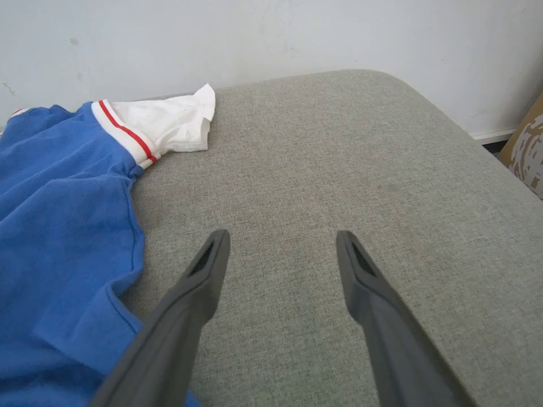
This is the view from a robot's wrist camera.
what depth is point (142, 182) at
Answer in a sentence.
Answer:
That's 23.1 centimetres.
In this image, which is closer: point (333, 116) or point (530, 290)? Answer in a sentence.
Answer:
Point (530, 290) sits closer.
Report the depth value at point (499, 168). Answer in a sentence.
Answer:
I'd estimate 25.2 centimetres.
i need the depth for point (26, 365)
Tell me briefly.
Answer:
12.8 centimetres.
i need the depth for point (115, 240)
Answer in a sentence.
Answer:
I'd say 18.3 centimetres.
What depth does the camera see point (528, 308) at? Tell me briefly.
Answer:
15.9 centimetres from the camera.
